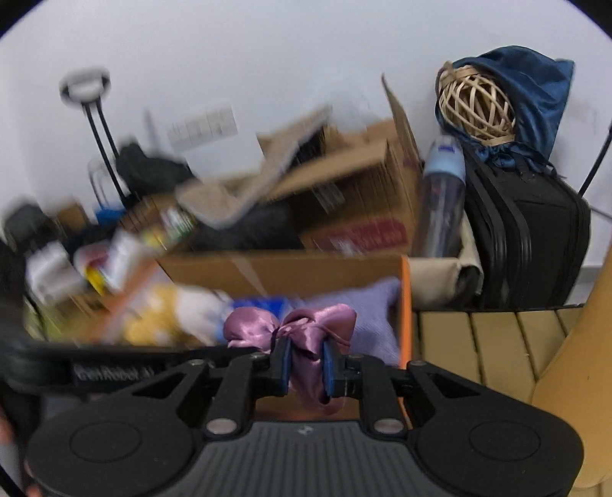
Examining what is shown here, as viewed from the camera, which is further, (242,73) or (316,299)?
(242,73)

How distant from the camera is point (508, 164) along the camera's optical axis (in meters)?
0.448

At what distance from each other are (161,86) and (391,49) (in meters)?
0.711

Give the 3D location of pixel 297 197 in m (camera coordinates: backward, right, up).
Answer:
(-0.457, -0.015, 0.130)

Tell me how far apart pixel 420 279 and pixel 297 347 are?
227mm

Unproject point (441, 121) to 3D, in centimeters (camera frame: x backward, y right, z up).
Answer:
(-55.3, 32.3, 37.0)

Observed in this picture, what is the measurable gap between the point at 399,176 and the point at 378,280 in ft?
0.664

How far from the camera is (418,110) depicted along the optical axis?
617 mm

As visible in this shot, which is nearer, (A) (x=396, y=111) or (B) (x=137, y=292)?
(B) (x=137, y=292)

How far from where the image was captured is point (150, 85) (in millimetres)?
687

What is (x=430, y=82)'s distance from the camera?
55.8 cm

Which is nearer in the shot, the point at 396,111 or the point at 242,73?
the point at 396,111

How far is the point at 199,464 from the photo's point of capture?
0.041 meters

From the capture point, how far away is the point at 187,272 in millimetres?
350

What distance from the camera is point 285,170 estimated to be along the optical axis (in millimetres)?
428

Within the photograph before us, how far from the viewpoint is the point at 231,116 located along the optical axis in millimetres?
737

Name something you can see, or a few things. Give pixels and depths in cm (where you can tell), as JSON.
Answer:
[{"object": "wicker ball", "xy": [474, 107], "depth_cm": 45.2}, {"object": "slatted wooden table", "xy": [485, 344], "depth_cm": 23.6}, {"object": "water bottle", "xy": [440, 199]}, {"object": "black suitcase", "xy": [528, 237], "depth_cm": 23.1}, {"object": "lilac cloth", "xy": [371, 317], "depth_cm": 23.5}, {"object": "box", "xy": [405, 298], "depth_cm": 21.4}]

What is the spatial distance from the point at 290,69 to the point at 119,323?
723mm
